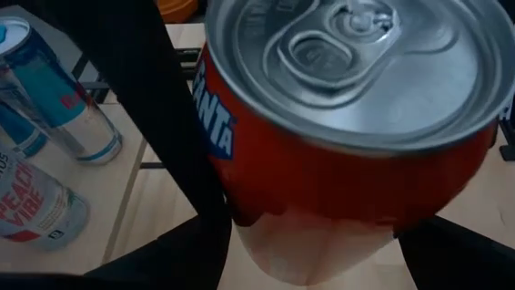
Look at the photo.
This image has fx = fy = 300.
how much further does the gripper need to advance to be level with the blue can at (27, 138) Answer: Close to 203 mm.
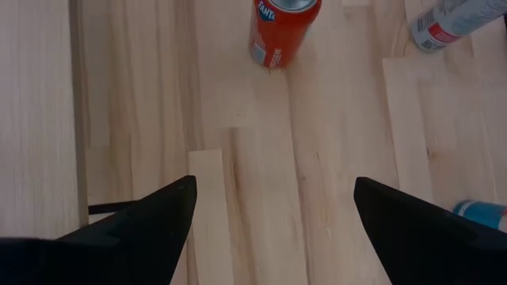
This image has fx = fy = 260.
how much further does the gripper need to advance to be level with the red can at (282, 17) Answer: Close to 157 mm.
